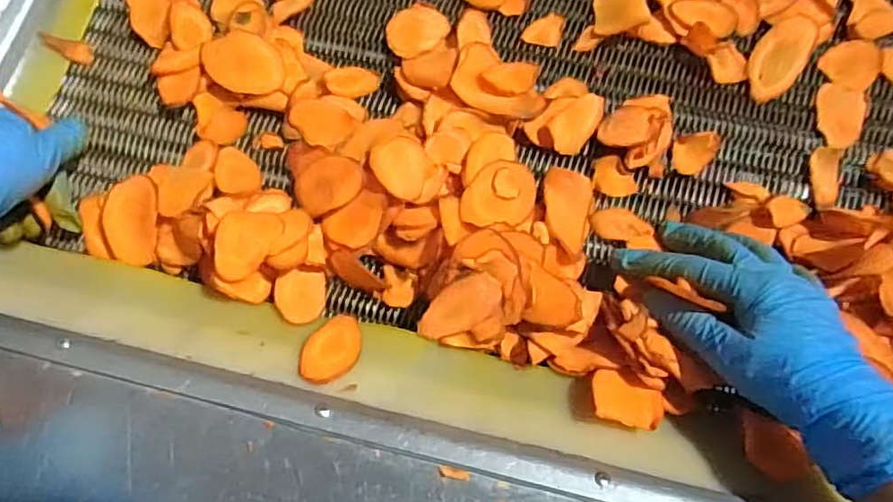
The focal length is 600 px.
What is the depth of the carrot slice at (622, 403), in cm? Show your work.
Endpoints: (588, 386), (665, 408)
Actual size ≈ 4.8 cm
Size in the image = √((665 − 588)² + (408 − 386)²) = 80 px
Depth = focal length × actual size ÷ size in the image = 600 × 4.8 ÷ 80 = 36.0 cm
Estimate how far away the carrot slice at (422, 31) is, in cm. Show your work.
Endpoints: (387, 46), (447, 18)
Actual size ≈ 5.1 cm
Size in the image = √((447 − 387)² + (46 − 18)²) = 66 px
Depth = focal length × actual size ÷ size in the image = 600 × 5.1 ÷ 66 = 46.4 cm
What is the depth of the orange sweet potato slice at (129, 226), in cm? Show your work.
Endpoints: (135, 175), (134, 266)
Actual size ≈ 6.5 cm
Size in the image = √((135 − 134)² + (266 − 175)²) = 91 px
Depth = focal length × actual size ÷ size in the image = 600 × 6.5 ÷ 91 = 42.9 cm
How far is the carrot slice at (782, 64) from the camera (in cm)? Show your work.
Endpoints: (810, 19), (750, 97)
Actual size ≈ 7.5 cm
Size in the image = √((810 − 750)² + (97 − 19)²) = 98 px
Depth = focal length × actual size ÷ size in the image = 600 × 7.5 ÷ 98 = 45.9 cm
